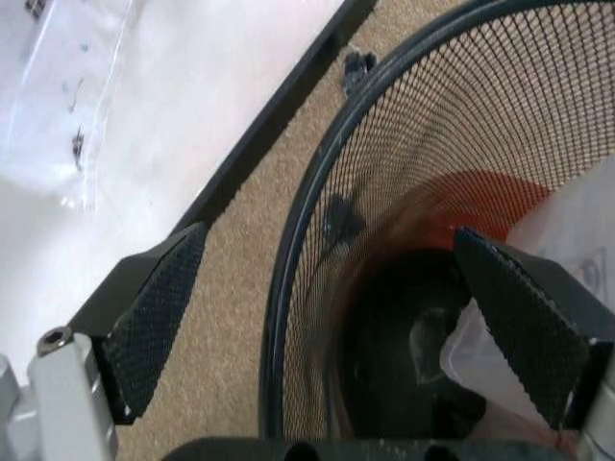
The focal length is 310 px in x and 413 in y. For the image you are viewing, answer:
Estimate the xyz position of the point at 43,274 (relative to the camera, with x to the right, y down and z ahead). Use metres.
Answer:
(-0.234, 0.029, 0.278)

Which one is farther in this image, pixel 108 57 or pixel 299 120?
pixel 299 120

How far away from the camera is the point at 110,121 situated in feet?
0.815

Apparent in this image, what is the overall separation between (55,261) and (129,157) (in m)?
0.097

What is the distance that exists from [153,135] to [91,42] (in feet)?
0.348

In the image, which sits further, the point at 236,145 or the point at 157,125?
the point at 236,145

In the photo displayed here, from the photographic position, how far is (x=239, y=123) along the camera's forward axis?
369 millimetres

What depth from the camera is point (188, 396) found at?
38.5cm

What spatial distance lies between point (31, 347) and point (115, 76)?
9.51 inches

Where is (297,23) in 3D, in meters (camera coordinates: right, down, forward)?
(-0.008, -0.180, 0.358)

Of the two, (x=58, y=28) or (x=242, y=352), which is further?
(x=242, y=352)

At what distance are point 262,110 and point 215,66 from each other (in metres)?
0.093

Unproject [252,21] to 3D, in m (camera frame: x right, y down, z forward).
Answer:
(-0.051, -0.155, 0.306)

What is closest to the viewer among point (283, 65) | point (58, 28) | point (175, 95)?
point (58, 28)

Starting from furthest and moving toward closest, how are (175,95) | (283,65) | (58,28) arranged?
(283,65)
(175,95)
(58,28)

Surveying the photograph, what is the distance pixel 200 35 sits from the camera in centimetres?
27.1

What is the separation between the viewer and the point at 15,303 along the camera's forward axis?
0.273 meters

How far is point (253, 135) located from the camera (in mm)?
396

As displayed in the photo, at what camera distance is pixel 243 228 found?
0.414 m

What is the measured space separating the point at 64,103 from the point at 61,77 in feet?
0.035

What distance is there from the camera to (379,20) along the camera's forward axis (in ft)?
1.497

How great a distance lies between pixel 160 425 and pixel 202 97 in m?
0.300

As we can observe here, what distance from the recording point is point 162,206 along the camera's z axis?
0.346 metres
